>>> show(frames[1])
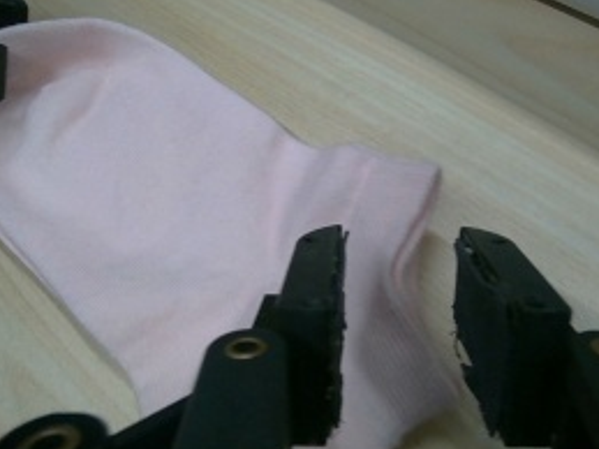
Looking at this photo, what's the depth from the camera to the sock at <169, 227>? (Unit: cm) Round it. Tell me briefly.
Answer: The sock at <169, 227> sits 15 cm from the camera.
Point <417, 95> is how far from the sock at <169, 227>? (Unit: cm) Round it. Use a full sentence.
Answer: The 3D distance between the sock at <169, 227> and point <417, 95> comes to 9 cm.
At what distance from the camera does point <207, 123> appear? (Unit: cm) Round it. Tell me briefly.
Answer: From the lens, point <207, 123> is about 17 cm away.
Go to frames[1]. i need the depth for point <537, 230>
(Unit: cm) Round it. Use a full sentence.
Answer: Relative to the camera, point <537, 230> sits at a depth of 13 cm.
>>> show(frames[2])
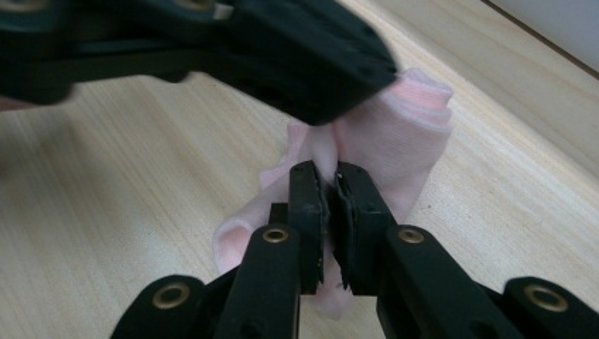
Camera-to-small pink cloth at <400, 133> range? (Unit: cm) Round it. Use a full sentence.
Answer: The small pink cloth at <400, 133> is at a depth of 9 cm.
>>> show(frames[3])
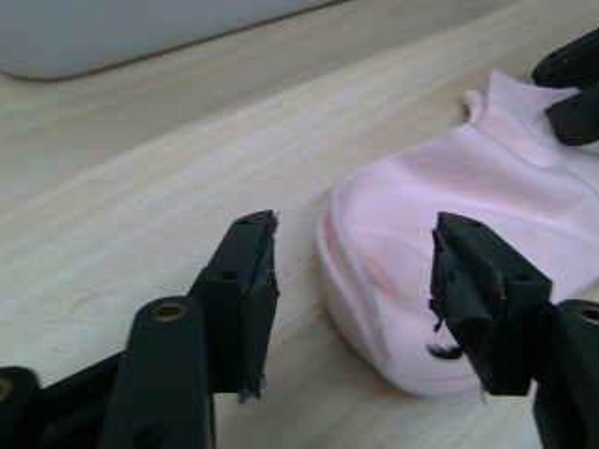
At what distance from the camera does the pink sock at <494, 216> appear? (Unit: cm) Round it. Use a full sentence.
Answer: From the lens, the pink sock at <494, 216> is about 16 cm away.
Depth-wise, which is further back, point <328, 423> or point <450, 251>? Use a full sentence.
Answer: Ranking point <328, 423> and point <450, 251> by depth, the farther comes out as point <328, 423>.
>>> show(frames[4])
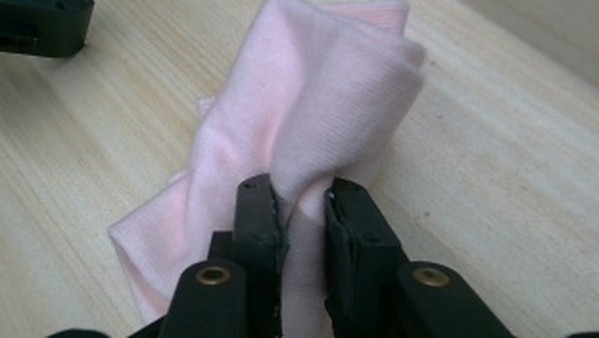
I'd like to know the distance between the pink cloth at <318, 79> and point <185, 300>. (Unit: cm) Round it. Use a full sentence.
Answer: Going straight from the pink cloth at <318, 79> to point <185, 300> covers 5 cm.
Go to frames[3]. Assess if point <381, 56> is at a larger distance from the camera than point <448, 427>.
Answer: Yes
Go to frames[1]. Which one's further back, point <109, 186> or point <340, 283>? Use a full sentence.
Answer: Out of point <109, 186> and point <340, 283>, the one further from the camera is point <109, 186>.
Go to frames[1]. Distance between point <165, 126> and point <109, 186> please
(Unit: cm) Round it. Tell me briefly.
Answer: Point <165, 126> and point <109, 186> sit about 3 cm from each other.
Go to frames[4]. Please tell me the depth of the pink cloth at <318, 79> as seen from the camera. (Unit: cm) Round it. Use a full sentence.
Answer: The camera depth at the pink cloth at <318, 79> is 9 cm.
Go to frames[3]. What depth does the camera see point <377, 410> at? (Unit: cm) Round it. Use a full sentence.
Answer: Relative to the camera, point <377, 410> sits at a depth of 12 cm.
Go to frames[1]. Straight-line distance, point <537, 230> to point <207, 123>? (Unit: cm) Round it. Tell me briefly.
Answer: As the crow flies, point <537, 230> to point <207, 123> is 11 cm.
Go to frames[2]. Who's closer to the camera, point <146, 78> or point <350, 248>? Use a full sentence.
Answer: Comparing point <146, 78> and point <350, 248>, the smaller distance from the camera belongs to point <350, 248>.
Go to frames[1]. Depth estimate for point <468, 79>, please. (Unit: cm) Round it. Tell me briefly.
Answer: Point <468, 79> is at a depth of 16 cm.
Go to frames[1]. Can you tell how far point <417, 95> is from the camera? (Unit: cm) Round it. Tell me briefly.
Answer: The z-distance from the camera to point <417, 95> is 16 cm.
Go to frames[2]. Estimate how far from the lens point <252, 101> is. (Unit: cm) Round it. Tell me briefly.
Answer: Point <252, 101> has a depth from the camera of 15 cm.
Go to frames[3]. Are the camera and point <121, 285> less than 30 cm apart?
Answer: Yes
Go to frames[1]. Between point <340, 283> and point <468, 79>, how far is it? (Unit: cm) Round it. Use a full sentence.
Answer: The direct distance between point <468, 79> and point <340, 283> works out to 11 cm.
